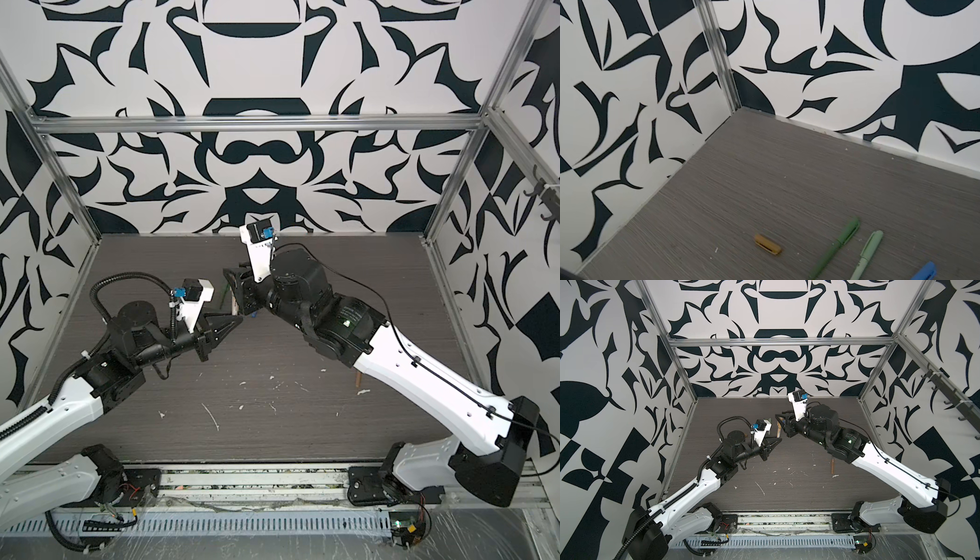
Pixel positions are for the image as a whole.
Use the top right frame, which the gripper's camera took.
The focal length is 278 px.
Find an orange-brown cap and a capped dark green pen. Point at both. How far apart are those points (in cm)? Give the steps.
Orange-brown cap: at (768, 244), depth: about 52.8 cm
Capped dark green pen: at (834, 249), depth: about 49.0 cm
Gap in the image plane: about 11.5 cm
Depth gap = 52.8 - 49.0 = 3.8 cm
Distance = sqrt(gap in the image plane^2 + depth gap^2) = sqrt(11.5^2 + 3.8^2) = 12.1 cm
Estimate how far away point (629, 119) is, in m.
0.68
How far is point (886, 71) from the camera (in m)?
0.55
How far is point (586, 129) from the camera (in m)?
0.61
